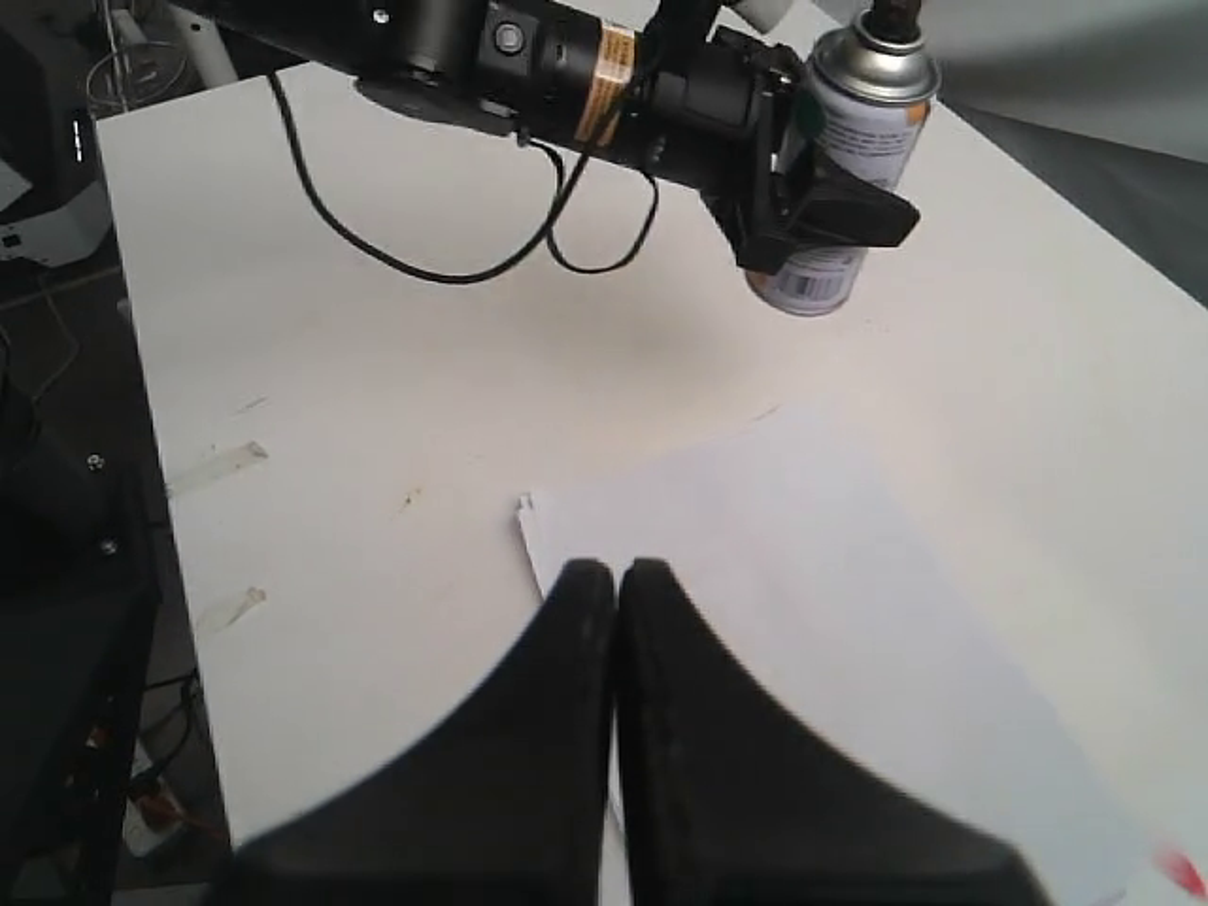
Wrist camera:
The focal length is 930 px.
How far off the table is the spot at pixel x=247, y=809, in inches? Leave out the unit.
0.0

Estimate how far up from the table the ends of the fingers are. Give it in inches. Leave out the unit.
14.9

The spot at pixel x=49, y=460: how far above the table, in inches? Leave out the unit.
3.3

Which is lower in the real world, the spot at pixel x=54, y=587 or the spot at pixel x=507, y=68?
spot at pixel x=54, y=587

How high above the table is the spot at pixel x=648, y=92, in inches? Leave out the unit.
10.3

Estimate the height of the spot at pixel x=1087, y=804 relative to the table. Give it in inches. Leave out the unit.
0.0

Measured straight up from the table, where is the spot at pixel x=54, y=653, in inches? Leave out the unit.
0.6

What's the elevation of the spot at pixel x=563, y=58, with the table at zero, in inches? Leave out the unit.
11.0

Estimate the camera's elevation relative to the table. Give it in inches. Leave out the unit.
19.4

